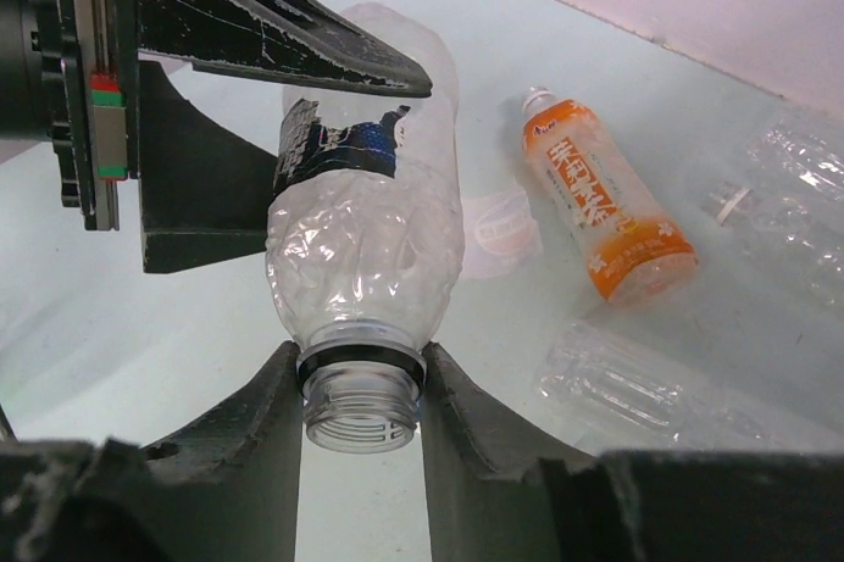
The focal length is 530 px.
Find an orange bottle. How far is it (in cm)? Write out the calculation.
Pixel: (603, 196)
Opposite edges: (560, 213), (634, 172)
Apparent size = √((634 - 560)² + (213 - 172)²) = 85 px
Real size ≈ 5.9 cm
Distance = focal length · real size / apparent size = 530 · 5.9 / 85 = 36.8 cm
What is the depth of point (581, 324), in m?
0.386
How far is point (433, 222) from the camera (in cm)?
13.1
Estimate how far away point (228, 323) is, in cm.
41.0
